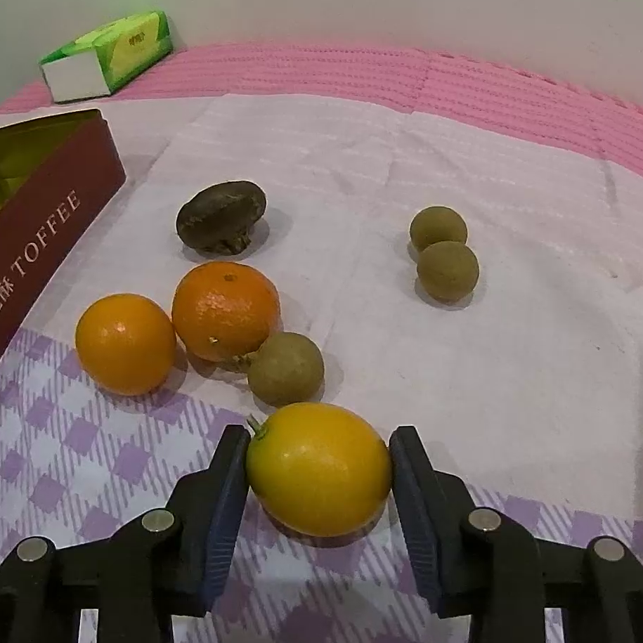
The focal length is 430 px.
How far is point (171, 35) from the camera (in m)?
0.420
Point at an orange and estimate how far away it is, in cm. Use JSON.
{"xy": [225, 311], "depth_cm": 14.1}
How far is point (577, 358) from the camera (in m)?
0.151
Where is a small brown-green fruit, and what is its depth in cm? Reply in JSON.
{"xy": [287, 367], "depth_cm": 13.5}
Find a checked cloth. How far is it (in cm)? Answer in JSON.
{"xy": [533, 343], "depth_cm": 15.8}
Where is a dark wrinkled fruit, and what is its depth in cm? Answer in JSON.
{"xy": [221, 218], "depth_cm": 17.7}
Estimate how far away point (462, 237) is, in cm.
17.6
